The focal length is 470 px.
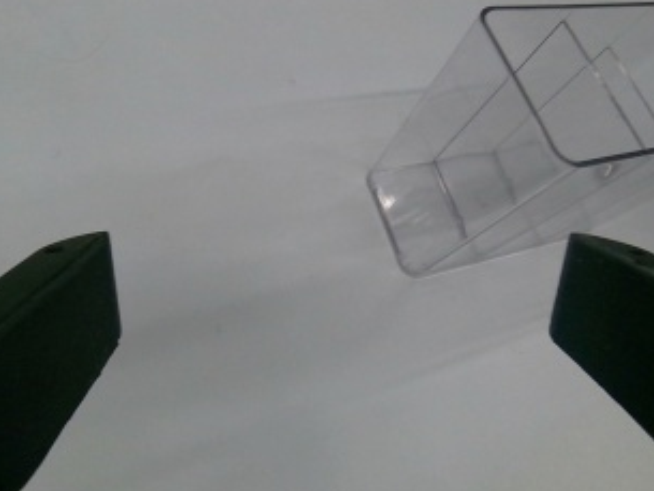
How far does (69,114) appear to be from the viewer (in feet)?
0.68

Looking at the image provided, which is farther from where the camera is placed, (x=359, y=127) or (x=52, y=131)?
(x=359, y=127)

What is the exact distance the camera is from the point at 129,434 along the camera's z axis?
168 millimetres

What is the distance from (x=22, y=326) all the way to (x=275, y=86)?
0.690 feet

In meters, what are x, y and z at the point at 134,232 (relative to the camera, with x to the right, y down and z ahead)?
(-0.083, -0.006, 0.197)

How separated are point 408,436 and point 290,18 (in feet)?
0.77

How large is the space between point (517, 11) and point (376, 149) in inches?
4.07

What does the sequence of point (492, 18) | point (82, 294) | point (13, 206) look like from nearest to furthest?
1. point (82, 294)
2. point (492, 18)
3. point (13, 206)

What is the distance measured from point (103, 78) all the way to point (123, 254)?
3.65 inches

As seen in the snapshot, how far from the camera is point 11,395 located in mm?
62

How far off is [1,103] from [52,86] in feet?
0.08

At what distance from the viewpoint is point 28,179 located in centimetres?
19.2

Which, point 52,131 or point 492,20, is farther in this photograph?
point 52,131

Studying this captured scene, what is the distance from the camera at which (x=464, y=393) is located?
21.4 centimetres

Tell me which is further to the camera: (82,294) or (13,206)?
(13,206)

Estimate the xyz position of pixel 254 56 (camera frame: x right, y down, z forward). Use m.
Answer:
(-0.040, -0.103, 0.252)

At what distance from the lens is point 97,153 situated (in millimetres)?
205

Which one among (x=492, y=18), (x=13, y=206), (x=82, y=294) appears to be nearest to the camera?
(x=82, y=294)

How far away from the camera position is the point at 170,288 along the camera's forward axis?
0.19m

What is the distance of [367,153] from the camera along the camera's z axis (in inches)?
9.85

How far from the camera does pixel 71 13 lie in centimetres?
22.9

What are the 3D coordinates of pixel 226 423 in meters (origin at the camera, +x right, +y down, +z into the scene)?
(-0.039, 0.069, 0.179)

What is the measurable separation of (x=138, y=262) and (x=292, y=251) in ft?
0.22
